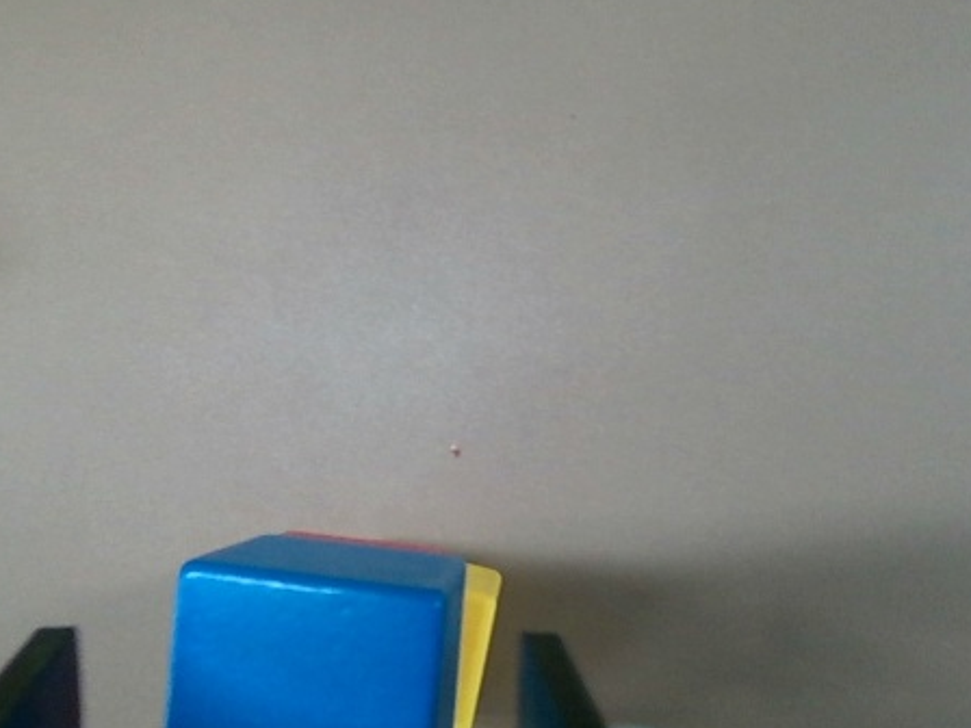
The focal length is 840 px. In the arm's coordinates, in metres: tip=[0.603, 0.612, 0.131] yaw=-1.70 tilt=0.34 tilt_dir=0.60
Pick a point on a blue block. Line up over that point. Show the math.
Blue block: at (308, 711)
Going straight down, the gripper lands at: (307, 661)
Offset right in the picture ~ 0.003 m
Offset up in the picture ~ -0.007 m
Picture right, in the arm's axes = (cos(yaw), sin(yaw)) = (cos(-1.70), sin(-1.70)) = (-0.129, -0.992)
Picture up, in the arm's axes = (-sin(yaw), cos(yaw)) = (0.992, -0.129)
Move = offset right * picture right + offset up * picture up = 0.003 * (-0.129, -0.992) + (-0.007) * (0.992, -0.129) = (-0.007, -0.002) m
Goal = tip + move = (0.603, 0.612) + (-0.007, -0.002) = (0.596, 0.610) m
Distance to move = sqrt((-0.007)**2 + (-0.002)**2) = 0.007 m
Lined up already (within 0.02 m)? 0.007 < 0.02, so yes
